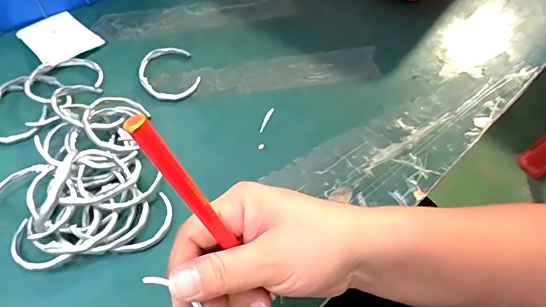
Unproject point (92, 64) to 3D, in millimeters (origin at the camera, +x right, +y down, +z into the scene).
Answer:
(-177, -88, 395)

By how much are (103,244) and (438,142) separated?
29.9 cm

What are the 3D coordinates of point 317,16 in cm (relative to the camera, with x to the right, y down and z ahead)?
(5.0, -15.5, 45.3)

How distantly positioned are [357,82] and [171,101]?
18.6cm

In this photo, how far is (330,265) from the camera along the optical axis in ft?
0.688

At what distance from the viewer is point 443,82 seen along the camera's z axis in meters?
0.412

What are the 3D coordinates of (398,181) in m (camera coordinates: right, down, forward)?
(0.108, 0.024, 0.347)

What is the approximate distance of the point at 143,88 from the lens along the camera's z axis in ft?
1.262

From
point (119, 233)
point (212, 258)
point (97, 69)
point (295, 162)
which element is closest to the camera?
point (212, 258)

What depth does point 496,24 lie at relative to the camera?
17.88 inches

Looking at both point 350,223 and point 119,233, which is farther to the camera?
point 119,233

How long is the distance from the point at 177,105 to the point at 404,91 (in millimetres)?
226

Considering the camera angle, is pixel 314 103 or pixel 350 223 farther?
pixel 314 103

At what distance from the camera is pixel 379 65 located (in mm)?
423

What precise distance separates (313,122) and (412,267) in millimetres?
184

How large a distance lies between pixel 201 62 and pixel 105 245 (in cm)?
20.5

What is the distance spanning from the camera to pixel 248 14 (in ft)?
1.491

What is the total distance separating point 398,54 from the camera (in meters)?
0.433

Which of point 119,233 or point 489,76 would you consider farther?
point 489,76

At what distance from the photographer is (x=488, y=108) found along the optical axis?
1.304 ft

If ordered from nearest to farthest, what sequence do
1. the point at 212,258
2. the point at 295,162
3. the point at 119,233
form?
1. the point at 212,258
2. the point at 119,233
3. the point at 295,162

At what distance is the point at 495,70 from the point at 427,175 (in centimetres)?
16.3

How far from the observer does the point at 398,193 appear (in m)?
0.340
